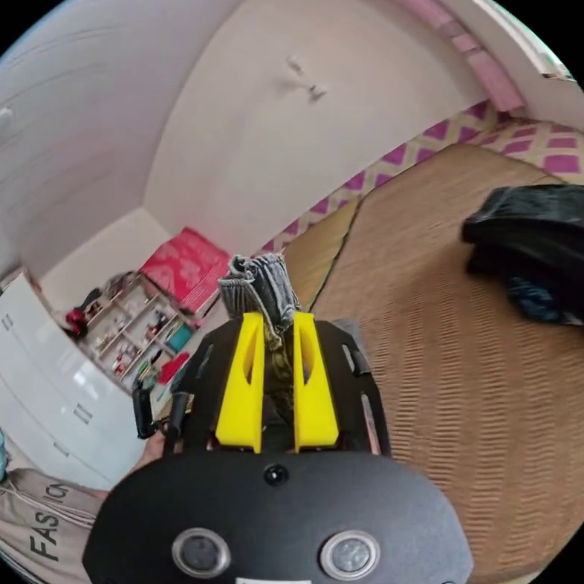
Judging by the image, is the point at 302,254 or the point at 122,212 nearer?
the point at 302,254

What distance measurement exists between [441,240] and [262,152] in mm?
2097

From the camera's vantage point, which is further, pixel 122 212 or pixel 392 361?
pixel 122 212

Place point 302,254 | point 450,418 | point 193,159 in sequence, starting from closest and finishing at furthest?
point 450,418 → point 302,254 → point 193,159

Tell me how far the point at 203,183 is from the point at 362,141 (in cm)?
202.2

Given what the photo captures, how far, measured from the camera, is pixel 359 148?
1.63 meters

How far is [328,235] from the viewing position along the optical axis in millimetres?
1541

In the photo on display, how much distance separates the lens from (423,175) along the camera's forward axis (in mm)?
1127

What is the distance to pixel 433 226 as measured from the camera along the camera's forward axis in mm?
633

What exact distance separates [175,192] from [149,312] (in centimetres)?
187.7

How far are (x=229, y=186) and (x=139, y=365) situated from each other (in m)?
2.80

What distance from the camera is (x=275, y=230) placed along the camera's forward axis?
2640mm

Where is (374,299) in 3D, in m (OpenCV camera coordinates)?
(0.231, 0.018, 0.575)

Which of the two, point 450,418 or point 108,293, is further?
point 108,293

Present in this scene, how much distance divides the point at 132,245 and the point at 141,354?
6.044 ft

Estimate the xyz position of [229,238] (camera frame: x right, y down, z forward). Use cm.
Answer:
(-92.2, -80.4, 303.4)

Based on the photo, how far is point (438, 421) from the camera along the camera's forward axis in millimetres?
217

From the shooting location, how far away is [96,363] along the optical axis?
6.673 ft

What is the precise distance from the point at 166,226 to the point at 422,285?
4.05m

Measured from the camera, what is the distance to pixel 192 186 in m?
2.61

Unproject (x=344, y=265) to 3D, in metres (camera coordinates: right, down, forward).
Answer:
(0.230, -0.119, 0.920)

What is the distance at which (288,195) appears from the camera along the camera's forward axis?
2240 mm

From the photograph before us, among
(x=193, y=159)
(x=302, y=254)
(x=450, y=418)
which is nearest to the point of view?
(x=450, y=418)
